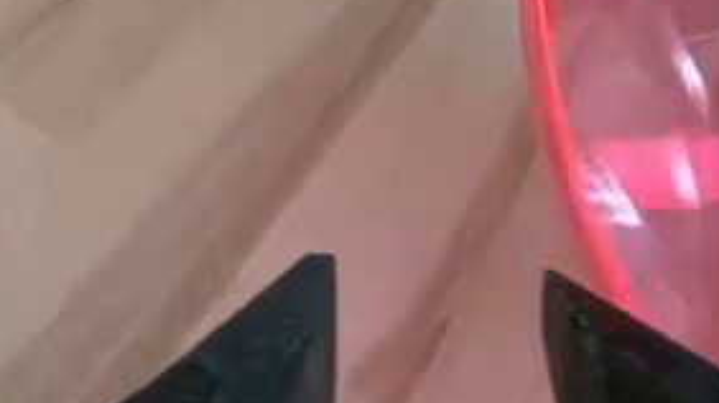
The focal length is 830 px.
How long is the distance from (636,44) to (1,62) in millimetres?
148

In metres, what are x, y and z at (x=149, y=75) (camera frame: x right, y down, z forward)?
(-0.050, -0.030, 0.196)

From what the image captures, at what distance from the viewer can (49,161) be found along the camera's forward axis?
178mm

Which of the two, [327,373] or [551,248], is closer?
[327,373]

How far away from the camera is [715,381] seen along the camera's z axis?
0.072m

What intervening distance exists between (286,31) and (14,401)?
11.1 centimetres

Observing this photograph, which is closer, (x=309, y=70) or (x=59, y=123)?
(x=59, y=123)

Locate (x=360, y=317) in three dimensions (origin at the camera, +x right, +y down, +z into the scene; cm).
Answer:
(0.0, 2.6, 18.9)

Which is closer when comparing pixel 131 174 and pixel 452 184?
pixel 131 174

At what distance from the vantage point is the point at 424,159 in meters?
0.214

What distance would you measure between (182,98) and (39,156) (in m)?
0.036

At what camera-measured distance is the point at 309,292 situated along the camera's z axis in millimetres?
95

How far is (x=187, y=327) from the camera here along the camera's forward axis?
0.174 meters

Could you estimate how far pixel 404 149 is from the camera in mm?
213

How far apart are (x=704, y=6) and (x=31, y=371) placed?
0.176m

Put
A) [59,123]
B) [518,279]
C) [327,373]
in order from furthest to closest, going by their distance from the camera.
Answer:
1. [518,279]
2. [59,123]
3. [327,373]

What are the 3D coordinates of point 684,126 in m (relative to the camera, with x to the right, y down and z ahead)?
(0.079, -0.018, 0.200)

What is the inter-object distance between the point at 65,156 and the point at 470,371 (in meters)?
0.103

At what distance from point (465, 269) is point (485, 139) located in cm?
4.0

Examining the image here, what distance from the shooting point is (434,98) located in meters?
0.224

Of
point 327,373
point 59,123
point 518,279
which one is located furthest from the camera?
point 518,279

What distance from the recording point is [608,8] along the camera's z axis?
7.51 inches

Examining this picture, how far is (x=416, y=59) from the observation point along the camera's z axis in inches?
8.94
